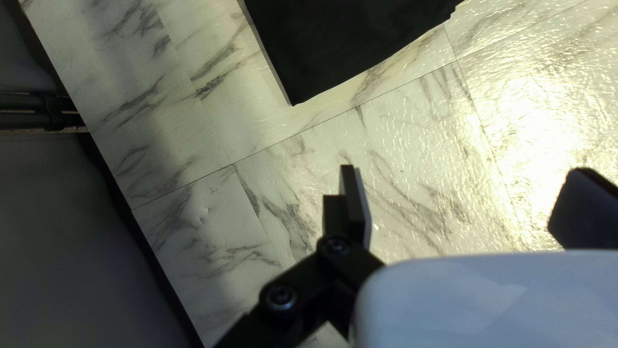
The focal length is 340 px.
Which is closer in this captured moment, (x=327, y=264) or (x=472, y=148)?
(x=327, y=264)

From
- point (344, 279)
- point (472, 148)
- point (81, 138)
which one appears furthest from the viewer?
point (81, 138)

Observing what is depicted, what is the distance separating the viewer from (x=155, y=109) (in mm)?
454

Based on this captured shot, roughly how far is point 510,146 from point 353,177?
0.38 meters

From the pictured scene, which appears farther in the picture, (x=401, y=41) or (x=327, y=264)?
(x=401, y=41)

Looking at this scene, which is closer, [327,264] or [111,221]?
[327,264]

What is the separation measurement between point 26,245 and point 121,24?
0.28 m

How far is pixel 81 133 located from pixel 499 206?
552mm

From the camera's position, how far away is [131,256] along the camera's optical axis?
47.9 centimetres

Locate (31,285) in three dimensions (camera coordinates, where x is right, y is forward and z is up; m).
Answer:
(-0.276, 0.349, -0.100)

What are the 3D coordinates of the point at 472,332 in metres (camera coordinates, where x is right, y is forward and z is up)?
(0.030, 0.066, -0.028)

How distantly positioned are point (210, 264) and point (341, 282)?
0.41 metres

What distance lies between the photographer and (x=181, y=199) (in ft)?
1.54

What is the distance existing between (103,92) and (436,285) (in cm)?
50.0

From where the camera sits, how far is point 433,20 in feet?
1.29

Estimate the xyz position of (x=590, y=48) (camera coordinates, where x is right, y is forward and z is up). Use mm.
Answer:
(324, 409, 156)

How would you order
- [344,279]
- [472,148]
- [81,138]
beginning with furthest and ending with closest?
[81,138], [472,148], [344,279]

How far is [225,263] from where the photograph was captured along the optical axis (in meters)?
0.48

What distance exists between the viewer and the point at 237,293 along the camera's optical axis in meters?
0.48

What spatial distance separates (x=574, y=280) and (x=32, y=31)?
593mm

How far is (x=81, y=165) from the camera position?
1.525 feet

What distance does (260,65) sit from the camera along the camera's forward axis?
438mm

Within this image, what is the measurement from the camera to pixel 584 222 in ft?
0.43
